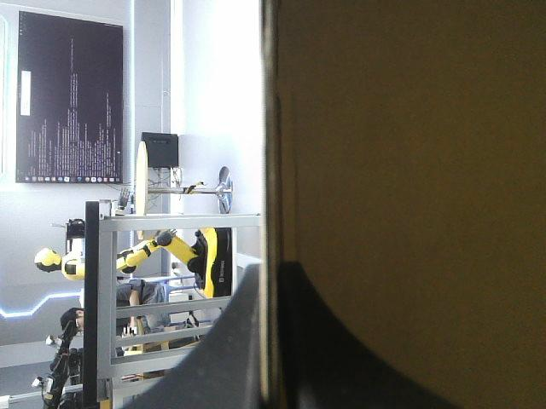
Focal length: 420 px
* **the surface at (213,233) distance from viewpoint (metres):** 2.54
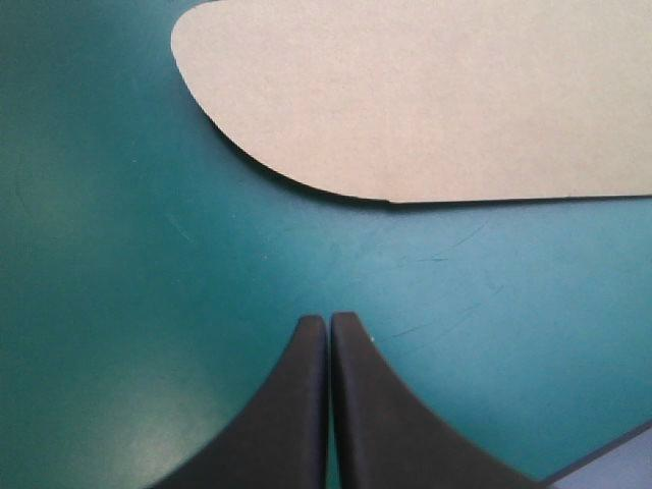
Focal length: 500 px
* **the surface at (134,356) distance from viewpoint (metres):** 0.20
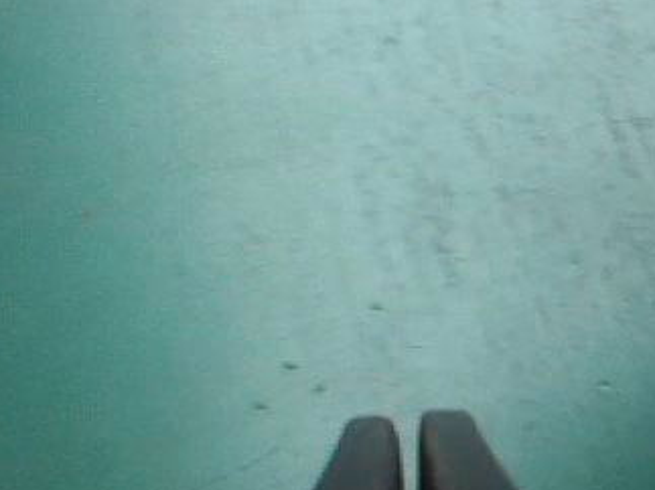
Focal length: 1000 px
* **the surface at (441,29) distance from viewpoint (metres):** 0.33
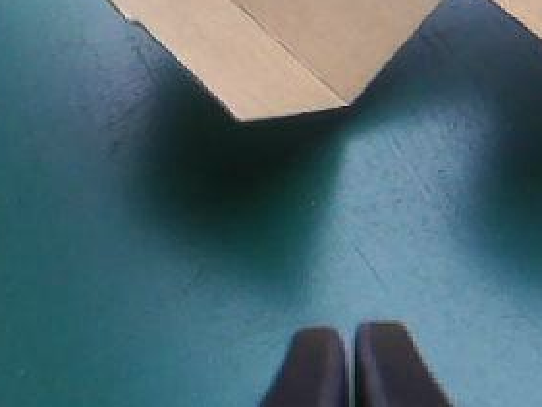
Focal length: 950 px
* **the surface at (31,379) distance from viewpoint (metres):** 0.40
